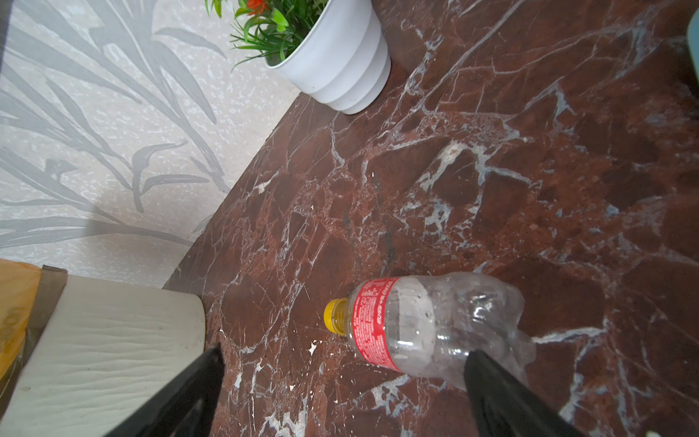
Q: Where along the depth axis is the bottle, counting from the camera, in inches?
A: 5.8 in from the camera.
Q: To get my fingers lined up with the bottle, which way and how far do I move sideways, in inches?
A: 1.8 in right or so.
